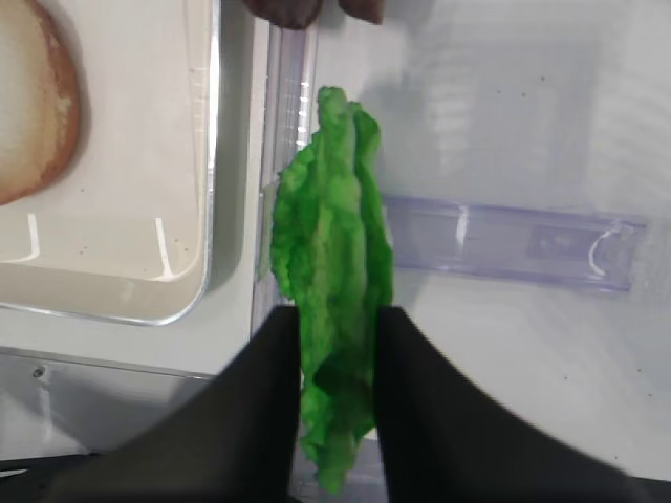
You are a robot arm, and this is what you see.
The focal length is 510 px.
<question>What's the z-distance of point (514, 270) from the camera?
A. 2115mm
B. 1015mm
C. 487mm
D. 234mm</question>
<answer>D.</answer>
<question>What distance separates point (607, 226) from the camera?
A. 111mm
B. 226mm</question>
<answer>B.</answer>
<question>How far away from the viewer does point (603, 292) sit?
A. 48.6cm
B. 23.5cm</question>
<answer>B.</answer>
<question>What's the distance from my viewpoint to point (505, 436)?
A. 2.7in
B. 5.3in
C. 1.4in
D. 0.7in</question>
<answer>A.</answer>
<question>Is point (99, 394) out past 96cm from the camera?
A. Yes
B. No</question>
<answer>B.</answer>
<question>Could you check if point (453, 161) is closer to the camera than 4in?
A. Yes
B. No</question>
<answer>B.</answer>
